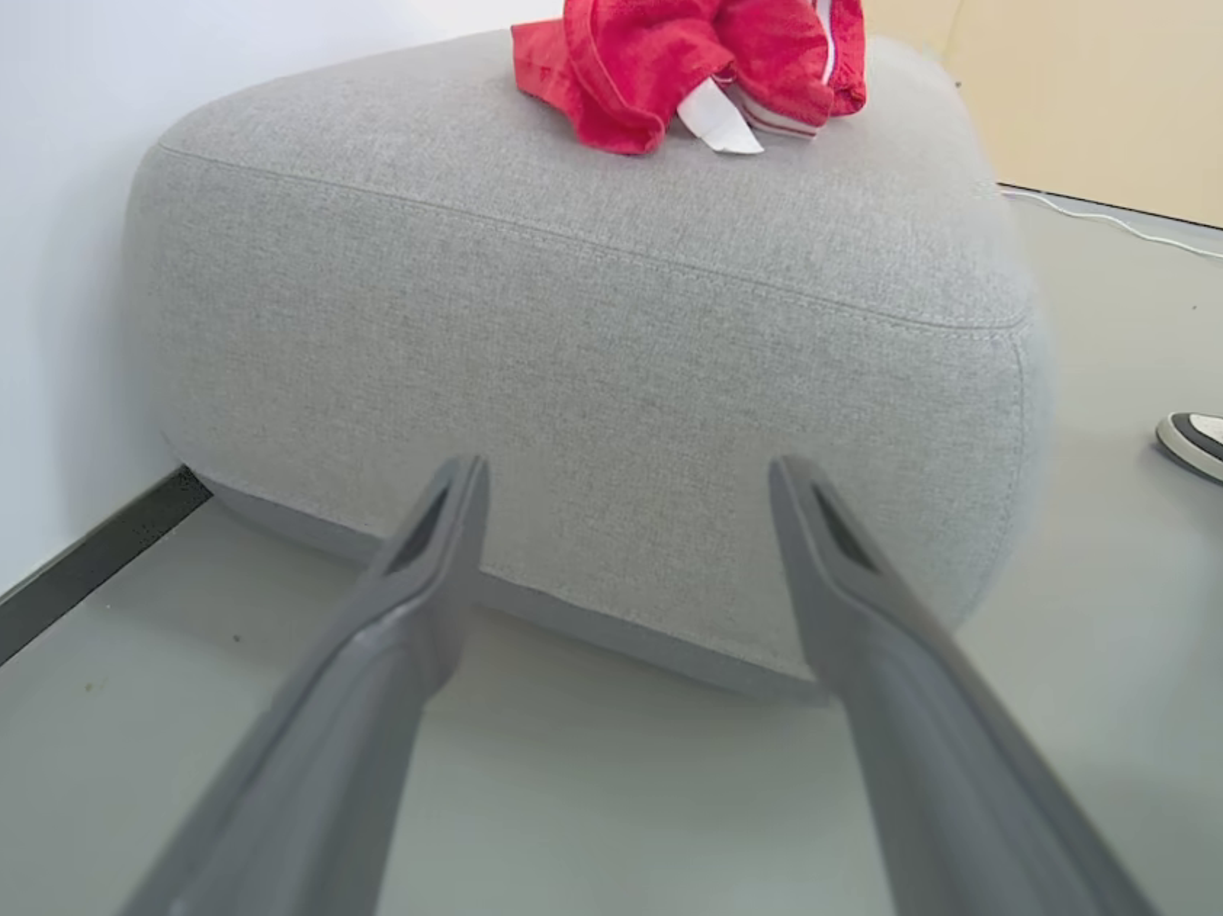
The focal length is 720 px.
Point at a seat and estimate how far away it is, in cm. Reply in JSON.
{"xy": [586, 312], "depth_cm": 33.3}
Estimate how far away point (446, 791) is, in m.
0.434
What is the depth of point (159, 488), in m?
0.561
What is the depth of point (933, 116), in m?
0.537
